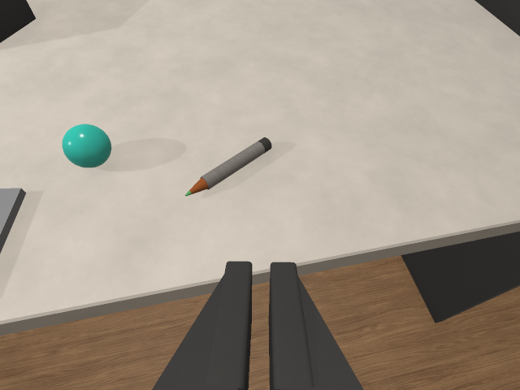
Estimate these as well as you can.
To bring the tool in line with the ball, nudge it left.
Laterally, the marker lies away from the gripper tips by 1.3 in to the left.
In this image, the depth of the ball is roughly 11.5 in.
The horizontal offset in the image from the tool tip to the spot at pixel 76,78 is 9.5 in to the left.
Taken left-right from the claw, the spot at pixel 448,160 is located 8.1 in to the right.
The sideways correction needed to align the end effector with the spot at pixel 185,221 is 2.8 in to the left.
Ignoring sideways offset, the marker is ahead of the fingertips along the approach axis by 9.1 in.
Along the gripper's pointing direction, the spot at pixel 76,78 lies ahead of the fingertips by 14.1 in.
